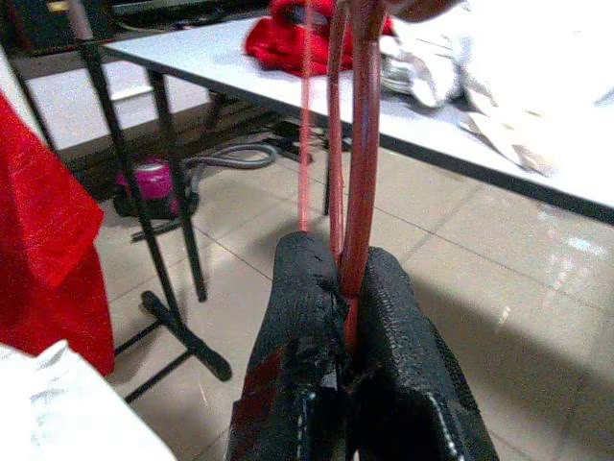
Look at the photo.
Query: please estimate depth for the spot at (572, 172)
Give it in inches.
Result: 12.5 in
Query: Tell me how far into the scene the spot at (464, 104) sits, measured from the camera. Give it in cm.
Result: 42.2 cm
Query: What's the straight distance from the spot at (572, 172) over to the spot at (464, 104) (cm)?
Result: 14.4 cm
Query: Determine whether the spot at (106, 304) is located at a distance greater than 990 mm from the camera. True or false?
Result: false
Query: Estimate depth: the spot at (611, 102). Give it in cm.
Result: 44.6 cm
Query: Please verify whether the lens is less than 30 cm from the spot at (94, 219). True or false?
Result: false
